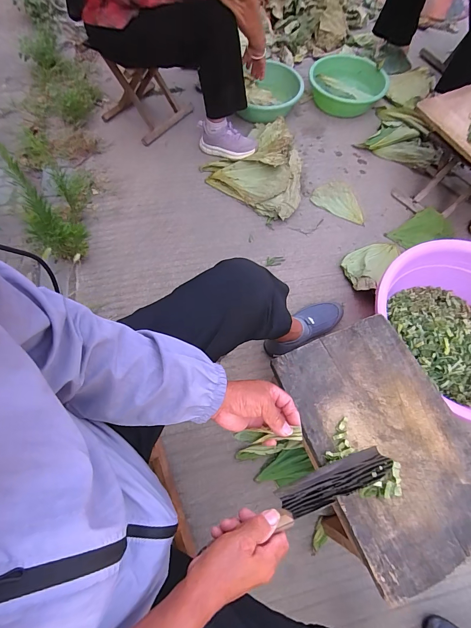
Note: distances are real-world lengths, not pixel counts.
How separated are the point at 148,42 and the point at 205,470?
1319 mm

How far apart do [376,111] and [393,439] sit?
1.441 m

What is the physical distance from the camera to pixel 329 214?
1.218 m

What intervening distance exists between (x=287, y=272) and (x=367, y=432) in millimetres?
612

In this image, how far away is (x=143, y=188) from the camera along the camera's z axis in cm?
127.6

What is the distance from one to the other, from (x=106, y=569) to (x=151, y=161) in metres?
1.389

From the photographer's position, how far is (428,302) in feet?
3.258

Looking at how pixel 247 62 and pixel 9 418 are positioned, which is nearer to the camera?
pixel 9 418

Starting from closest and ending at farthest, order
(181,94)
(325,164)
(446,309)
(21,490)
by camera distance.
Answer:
(21,490), (446,309), (325,164), (181,94)

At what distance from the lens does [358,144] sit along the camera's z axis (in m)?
1.367

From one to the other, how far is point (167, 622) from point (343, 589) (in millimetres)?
593

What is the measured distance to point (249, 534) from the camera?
0.399 metres

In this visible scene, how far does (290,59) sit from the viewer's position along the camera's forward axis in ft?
5.352

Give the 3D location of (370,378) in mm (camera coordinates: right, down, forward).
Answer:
(279, 134, 665)

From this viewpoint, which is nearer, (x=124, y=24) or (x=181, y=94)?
(x=124, y=24)

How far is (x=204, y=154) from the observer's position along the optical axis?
1340mm

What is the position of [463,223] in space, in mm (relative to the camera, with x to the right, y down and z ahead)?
(851, -338, 1197)

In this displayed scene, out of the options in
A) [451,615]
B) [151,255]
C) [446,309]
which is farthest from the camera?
[151,255]

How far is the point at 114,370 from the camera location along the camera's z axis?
397 millimetres

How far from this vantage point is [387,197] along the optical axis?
126.4 centimetres

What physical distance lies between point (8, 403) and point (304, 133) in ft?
4.973

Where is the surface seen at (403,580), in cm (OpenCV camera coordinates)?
(27.1, 42.9, 51.7)

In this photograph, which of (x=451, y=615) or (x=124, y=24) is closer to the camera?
(x=451, y=615)
